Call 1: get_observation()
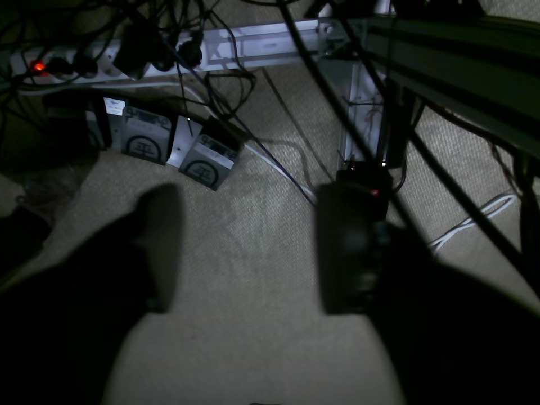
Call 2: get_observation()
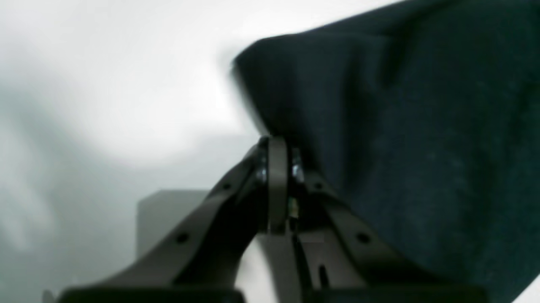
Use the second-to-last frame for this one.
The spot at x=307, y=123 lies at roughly 24 in from the camera.
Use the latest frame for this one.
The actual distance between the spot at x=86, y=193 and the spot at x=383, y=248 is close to 6 in.
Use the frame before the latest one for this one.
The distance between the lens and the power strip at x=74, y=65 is 18 in.
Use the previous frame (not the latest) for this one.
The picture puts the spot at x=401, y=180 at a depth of 27 in.
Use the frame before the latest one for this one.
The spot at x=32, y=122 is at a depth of 23 in.
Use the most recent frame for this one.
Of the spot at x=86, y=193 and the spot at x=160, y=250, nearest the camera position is the spot at x=160, y=250.
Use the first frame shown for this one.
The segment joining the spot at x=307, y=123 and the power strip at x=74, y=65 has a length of 16 in.
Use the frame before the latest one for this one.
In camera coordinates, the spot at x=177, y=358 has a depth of 43 in.
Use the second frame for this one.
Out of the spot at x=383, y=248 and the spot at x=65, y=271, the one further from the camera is the spot at x=65, y=271.
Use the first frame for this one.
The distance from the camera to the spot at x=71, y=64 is 18 in.
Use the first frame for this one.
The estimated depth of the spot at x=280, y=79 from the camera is 22 in.
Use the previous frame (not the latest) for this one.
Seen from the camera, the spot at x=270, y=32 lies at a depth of 19 in.
